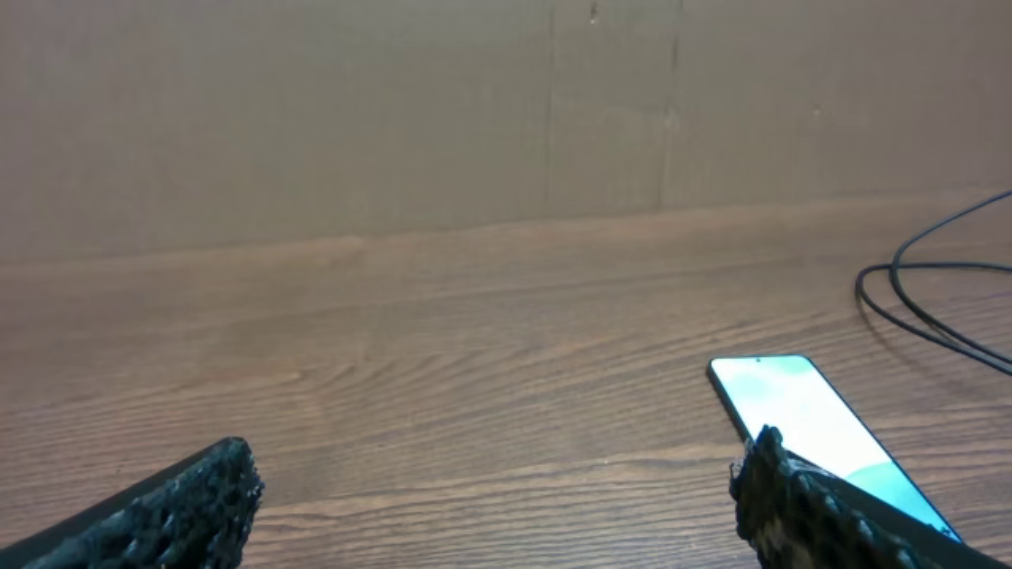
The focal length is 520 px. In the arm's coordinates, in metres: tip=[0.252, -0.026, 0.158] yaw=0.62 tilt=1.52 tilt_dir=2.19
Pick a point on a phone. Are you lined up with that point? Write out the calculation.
Phone: pixel (778, 394)
Spot straight below the gripper: below the image
Error right in the image ≈ 0.183 m
Error up in the image ≈ 0.199 m
Image right, in the arm's axes = (cos(yaw), sin(yaw)) = (cos(0.62), sin(0.62)) = (0.814, 0.581)
Image up, in the arm's axes = (-sin(yaw), cos(yaw)) = (-0.581, 0.814)
Move = error right × image right + error up × image up = 0.183 × (0.814, 0.581) + 0.199 × (-0.581, 0.814) = (0.033, 0.268) m
New position = tip + move = (0.252, -0.026) + (0.033, 0.268) = (0.285, 0.242) m
Distance to move = √(0.033² + 0.268²) = 0.270 m
Lined up (within 0.02 m)? 0.270 ≥ 0.02, so no
